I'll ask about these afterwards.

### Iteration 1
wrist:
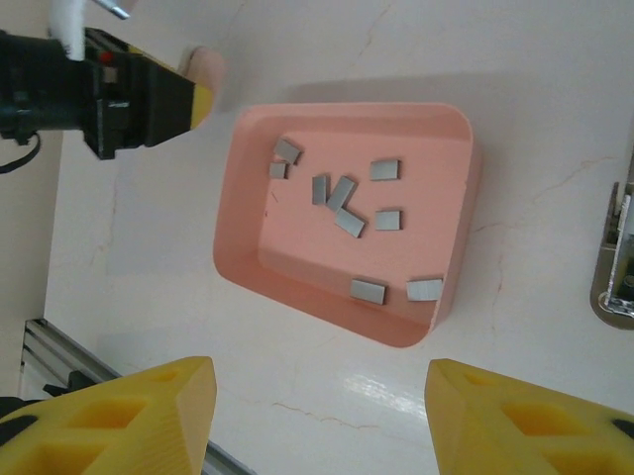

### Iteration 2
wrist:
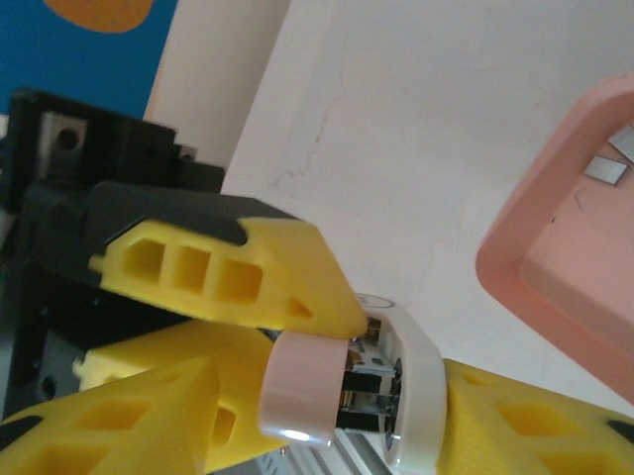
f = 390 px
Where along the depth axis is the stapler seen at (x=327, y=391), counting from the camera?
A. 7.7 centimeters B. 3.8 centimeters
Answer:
A.
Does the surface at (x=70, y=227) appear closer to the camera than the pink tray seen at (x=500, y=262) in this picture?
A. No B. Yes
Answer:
B.
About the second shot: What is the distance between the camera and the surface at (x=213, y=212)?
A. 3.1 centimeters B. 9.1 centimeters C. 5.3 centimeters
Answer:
B.
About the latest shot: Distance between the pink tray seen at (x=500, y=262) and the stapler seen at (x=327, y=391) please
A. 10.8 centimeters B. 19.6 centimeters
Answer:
B.
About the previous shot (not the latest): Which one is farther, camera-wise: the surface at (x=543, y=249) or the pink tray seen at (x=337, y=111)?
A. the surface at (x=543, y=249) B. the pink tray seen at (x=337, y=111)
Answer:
B.
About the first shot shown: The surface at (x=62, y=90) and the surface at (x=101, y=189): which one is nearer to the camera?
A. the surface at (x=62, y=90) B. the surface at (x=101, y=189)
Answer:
A.
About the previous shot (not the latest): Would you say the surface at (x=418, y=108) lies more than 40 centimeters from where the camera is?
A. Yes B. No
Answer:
B.
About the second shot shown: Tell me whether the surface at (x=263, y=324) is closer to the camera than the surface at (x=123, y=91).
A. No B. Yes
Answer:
B.
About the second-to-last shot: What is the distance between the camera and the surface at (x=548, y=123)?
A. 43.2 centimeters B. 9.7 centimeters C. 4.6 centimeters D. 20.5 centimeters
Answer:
D.
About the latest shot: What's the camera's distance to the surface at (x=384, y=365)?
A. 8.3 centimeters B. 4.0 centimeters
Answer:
A.
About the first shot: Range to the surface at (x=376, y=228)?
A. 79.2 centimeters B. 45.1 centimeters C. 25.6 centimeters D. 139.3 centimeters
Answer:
C.
